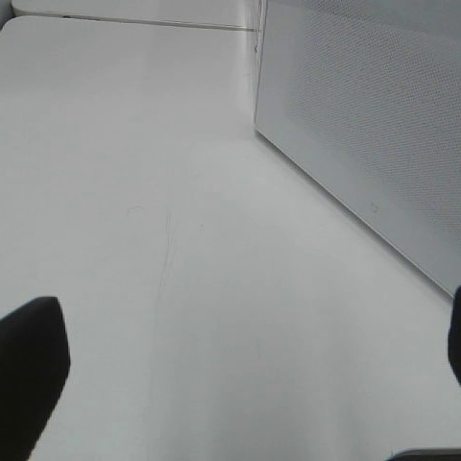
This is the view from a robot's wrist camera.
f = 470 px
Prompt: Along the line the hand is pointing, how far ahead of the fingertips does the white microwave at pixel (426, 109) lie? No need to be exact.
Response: Around 10 in

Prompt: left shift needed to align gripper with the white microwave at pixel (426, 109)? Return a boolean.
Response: False

